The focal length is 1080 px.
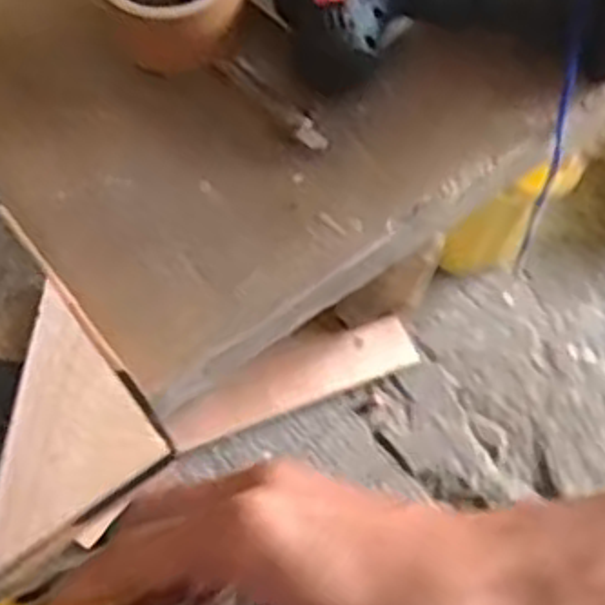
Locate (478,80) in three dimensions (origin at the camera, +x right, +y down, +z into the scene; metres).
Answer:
(0.104, -0.131, 0.648)

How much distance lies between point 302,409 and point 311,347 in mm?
83

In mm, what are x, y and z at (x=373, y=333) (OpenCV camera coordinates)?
(94, 41, 1434)

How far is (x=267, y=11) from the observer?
65.4 centimetres

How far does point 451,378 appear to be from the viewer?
1433 millimetres

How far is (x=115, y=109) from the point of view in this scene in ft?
2.085

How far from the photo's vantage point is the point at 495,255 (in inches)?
56.19

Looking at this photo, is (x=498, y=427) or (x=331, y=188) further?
(x=498, y=427)

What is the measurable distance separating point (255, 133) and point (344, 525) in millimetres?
377

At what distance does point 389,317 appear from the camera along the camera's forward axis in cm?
143.7

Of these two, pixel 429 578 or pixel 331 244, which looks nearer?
pixel 429 578

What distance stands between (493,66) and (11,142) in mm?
285

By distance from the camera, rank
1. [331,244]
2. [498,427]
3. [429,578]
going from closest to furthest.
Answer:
[429,578] → [331,244] → [498,427]

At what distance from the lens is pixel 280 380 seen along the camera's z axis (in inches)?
55.70

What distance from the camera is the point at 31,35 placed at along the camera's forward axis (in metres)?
0.647

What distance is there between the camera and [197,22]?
0.597m

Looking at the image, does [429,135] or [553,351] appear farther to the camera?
[553,351]

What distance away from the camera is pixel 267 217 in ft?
2.018

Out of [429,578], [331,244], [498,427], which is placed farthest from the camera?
[498,427]

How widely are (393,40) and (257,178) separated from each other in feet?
0.379

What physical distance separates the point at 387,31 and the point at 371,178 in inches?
3.44

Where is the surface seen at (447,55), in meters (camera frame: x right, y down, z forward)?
(0.086, -0.146, 0.649)

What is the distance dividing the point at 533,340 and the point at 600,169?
10.03 inches
